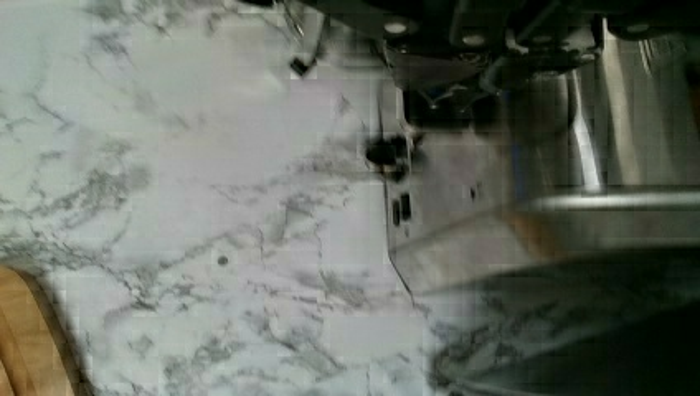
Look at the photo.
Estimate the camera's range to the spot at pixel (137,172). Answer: roughly 313 mm
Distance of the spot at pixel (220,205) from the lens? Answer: roughly 320 mm
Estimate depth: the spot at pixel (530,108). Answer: roughly 182 mm
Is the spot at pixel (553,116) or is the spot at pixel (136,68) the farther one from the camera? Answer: the spot at pixel (136,68)
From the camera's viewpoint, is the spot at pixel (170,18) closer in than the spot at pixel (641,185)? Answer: no
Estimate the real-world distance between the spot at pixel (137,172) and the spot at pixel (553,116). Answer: roughly 245 mm
